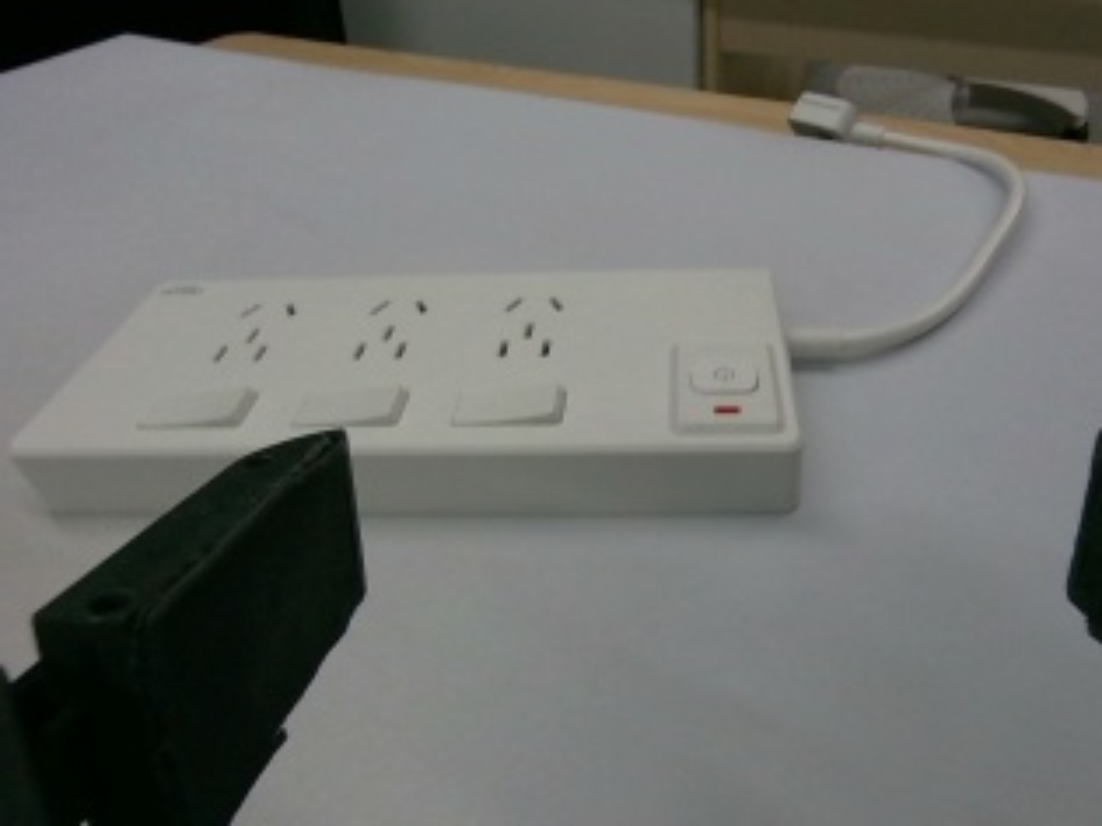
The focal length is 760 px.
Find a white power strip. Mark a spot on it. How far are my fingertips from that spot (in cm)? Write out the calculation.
Where the fingertips would meet: at (706, 450), depth: about 11.2 cm
White power strip: at (530, 393), depth: about 20.7 cm
Forward = object depth - fingertip depth = 20.7 - 11.2 = 9.5 cm
Right of the fingertips: about -4.0 cm
Down from the fingertips: about -1.0 cm
Distance = sqrt(forward^2 + right^2 + down^2) = sqrt(9.5^2 + (-4.0)^2 + (-1.0)^2) = 10.4 cm
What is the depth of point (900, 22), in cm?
131.3
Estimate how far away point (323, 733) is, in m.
0.164
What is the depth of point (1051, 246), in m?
0.300
